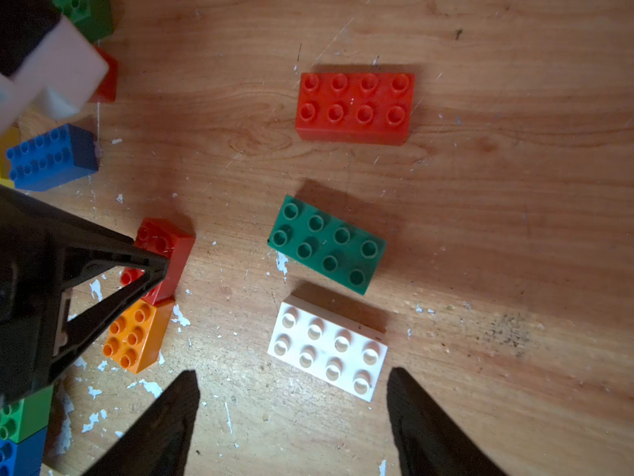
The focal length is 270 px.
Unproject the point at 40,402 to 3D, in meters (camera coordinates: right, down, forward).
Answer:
(-0.207, 0.115, 0.183)

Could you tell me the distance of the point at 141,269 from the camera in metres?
0.152

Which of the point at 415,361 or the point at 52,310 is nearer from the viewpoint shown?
the point at 52,310

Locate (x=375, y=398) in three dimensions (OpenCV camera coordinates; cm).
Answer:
(3.6, 9.3, 17.1)

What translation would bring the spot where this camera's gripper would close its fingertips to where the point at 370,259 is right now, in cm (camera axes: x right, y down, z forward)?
(3.7, -3.8, 5.6)

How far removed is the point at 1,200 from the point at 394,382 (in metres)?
0.178

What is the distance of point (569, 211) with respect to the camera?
15.4 centimetres

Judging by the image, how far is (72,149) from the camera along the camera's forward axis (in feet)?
0.610

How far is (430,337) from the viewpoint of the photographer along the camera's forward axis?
0.165 meters

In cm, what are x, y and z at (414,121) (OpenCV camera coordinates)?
(5.8, -6.6, 16.6)

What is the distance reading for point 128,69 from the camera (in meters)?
0.200

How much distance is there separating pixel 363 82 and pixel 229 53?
0.105 metres

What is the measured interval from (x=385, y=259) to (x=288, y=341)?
0.075 m

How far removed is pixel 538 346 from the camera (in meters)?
0.157

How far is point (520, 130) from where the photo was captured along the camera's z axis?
0.514ft

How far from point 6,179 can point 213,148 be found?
19.0 cm

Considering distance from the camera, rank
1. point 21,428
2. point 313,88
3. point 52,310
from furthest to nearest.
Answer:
point 21,428, point 313,88, point 52,310

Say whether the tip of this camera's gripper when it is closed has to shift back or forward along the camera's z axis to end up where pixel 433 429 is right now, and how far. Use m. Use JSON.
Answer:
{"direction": "back", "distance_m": 0.021}

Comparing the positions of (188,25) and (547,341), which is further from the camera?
(188,25)

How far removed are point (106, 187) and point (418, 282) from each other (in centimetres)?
24.5

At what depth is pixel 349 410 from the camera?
0.174m

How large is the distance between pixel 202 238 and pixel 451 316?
0.170m

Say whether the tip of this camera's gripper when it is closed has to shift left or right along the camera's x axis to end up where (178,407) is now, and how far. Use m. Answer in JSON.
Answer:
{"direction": "left", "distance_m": 0.034}

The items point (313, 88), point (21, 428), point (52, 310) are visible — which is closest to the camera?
point (52, 310)

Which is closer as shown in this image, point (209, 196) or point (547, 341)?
point (547, 341)

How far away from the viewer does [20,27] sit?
0.081 m

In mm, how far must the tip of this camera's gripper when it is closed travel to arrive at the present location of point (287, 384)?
96
